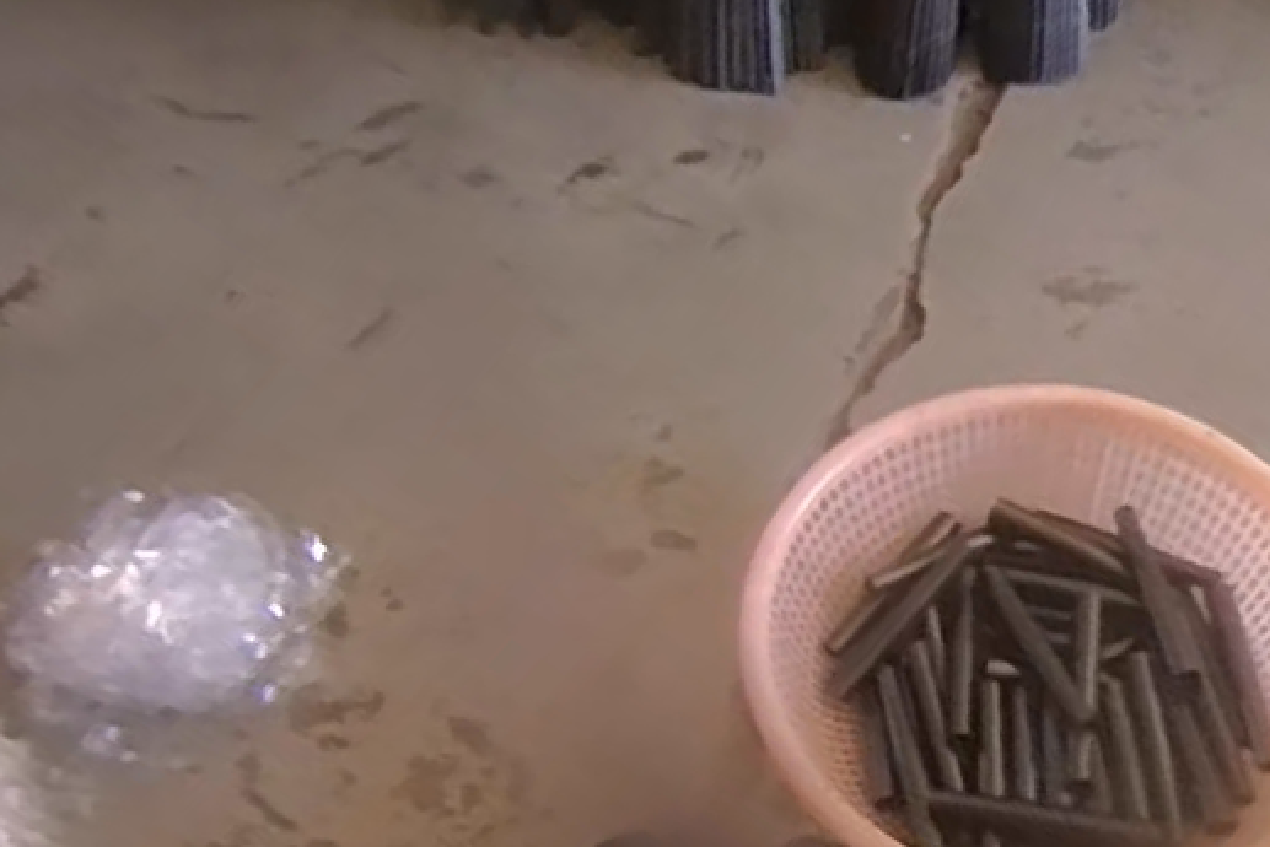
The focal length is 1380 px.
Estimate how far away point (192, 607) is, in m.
0.935
